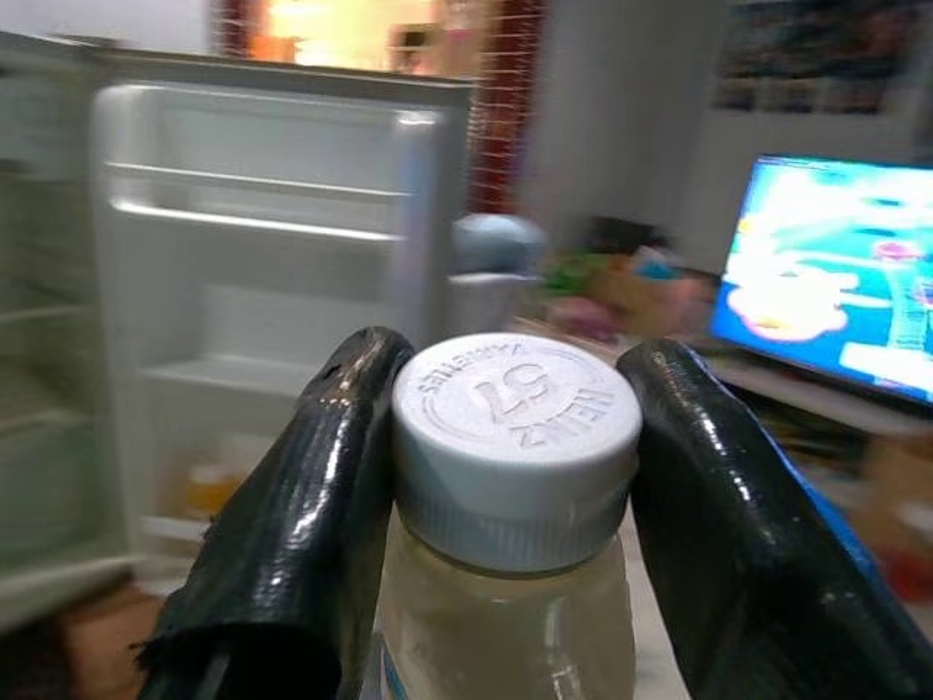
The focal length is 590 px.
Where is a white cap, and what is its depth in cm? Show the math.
Pixel: (519, 426)
Opposite edges: (400, 452), (633, 452)
Span in pixels = 633 - 400 = 233 px
Physical span ≈ 3.1 cm
Depth = focal length × physical span / span in pixels = 590 × 3.1 / 233 = 7.8 cm
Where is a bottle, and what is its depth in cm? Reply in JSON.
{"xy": [503, 604], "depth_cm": 8.3}
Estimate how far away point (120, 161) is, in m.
0.670
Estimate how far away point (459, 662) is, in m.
0.089
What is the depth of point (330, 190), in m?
0.644
